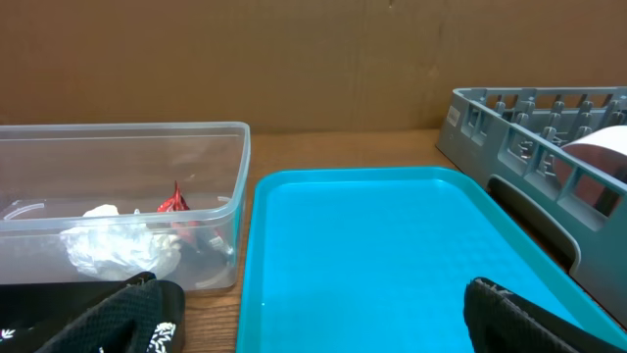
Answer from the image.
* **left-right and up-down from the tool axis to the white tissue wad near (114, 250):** left 15.4 cm / down 8.5 cm
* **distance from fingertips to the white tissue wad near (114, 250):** 21.5 cm
